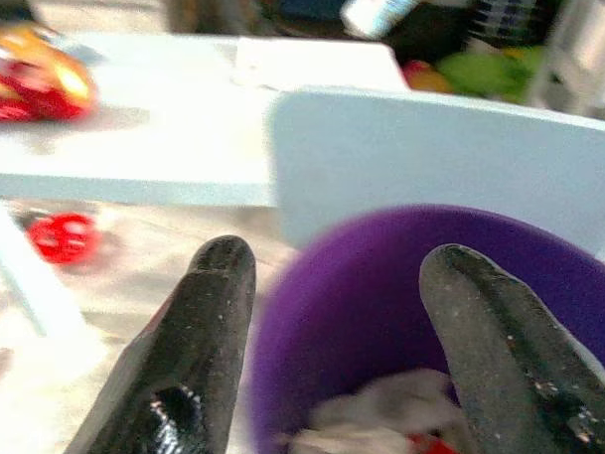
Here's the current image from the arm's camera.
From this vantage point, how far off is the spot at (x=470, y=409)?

roughly 7.8 cm

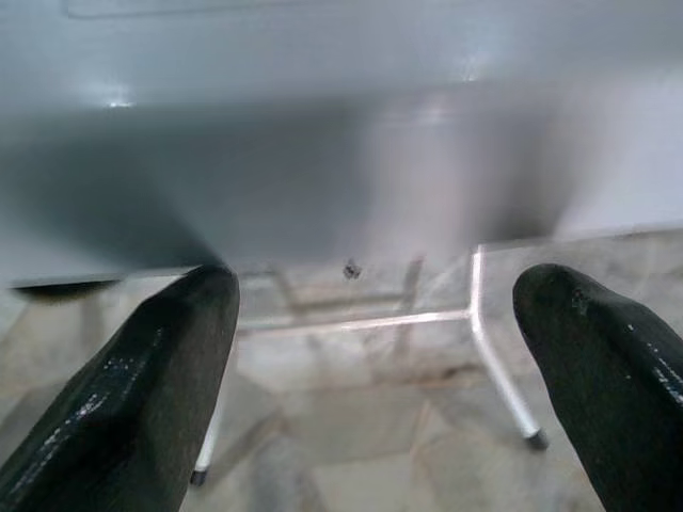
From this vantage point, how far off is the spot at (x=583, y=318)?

roughly 7.6 cm

